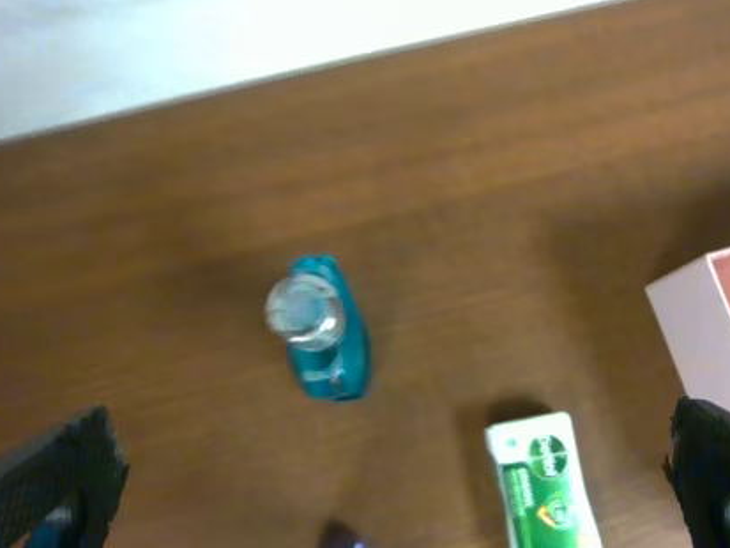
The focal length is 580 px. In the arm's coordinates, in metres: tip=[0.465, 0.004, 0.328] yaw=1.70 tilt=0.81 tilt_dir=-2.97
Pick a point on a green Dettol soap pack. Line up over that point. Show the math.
Green Dettol soap pack: pixel (531, 442)
Spot straight below the gripper: (417, 442)
Error right in the image ~ 0.075 m
Error up in the image ~ 0.000 m
Image right, in the arm's axes = (cos(yaw), sin(yaw)) = (cos(1.70), sin(1.70)) = (-0.129, 0.992)
Image up, in the arm's axes = (-sin(yaw), cos(yaw)) = (-0.992, -0.129)
Move = error right * image right + error up * image up = 0.075 * (-0.129, 0.992) + 0.000 * (-0.992, -0.129) = (-0.010, 0.074) m
Goal = tip + move = (0.465, 0.004) + (-0.010, 0.074) = (0.455, 0.078) m
Distance to move = sqrt((-0.010)**2 + 0.074**2) = 0.075 m
Lined up before the move (within 0.02 m)? 0.075 >= 0.02, so no
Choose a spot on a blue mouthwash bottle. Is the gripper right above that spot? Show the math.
Blue mouthwash bottle: pixel (311, 308)
Spot straight below the gripper: (417, 442)
Error right in the image ~ -0.046 m
Error up in the image ~ 0.056 m
Image right, in the arm's axes = (cos(yaw), sin(yaw)) = (cos(1.70), sin(1.70)) = (-0.129, 0.992)
Image up, in the arm's axes = (-sin(yaw), cos(yaw)) = (-0.992, -0.129)
Move = error right * image right + error up * image up = -0.046 * (-0.129, 0.992) + 0.056 * (-0.992, -0.129) = (-0.050, -0.053) m
Goal = tip + move = (0.465, 0.004) + (-0.050, -0.053) = (0.415, -0.049) m
Distance to move = sqrt((-0.050)**2 + (-0.053)**2) = 0.073 m
Lined up (within 0.02 m)? 0.073 >= 0.02, so no
